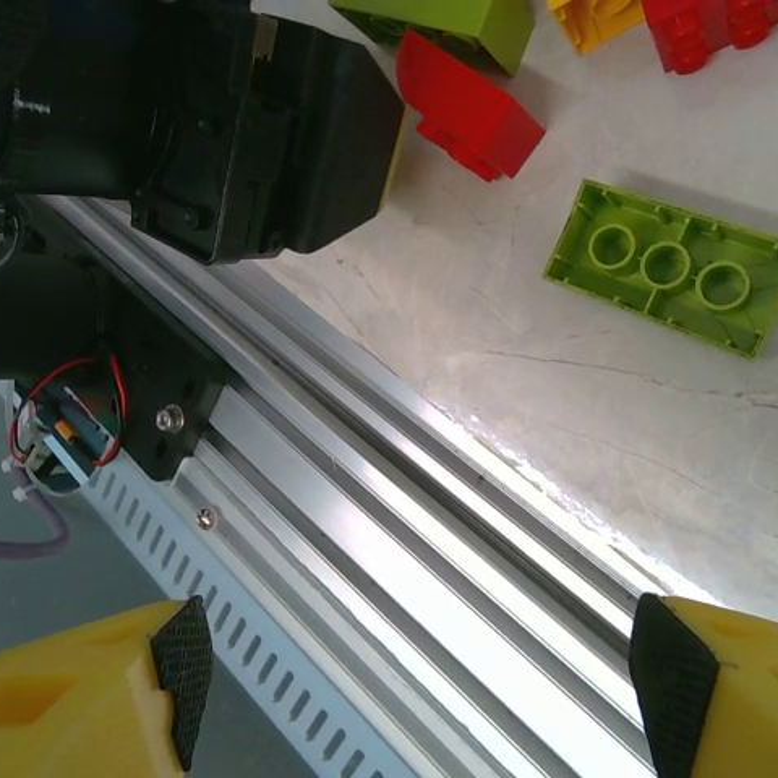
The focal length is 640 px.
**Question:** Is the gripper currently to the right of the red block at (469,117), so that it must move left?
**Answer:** No

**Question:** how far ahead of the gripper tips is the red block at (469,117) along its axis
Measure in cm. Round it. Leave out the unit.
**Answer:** 14

